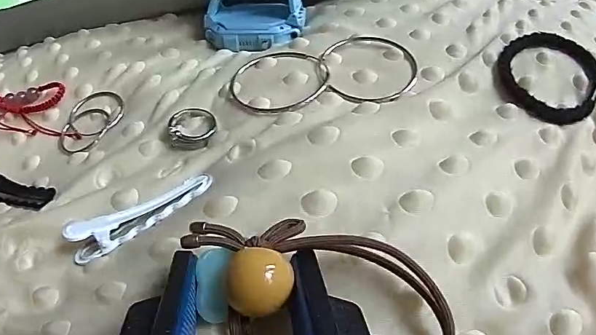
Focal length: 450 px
### Does the white clip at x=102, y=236 lie within pixel columns width / 2 to width?
No.

### If you tore the picture into two strips with a vertical tear separating the white clip from the orange bead at x=260, y=278, which strip would the white clip be on, the right or left strip?
Left.

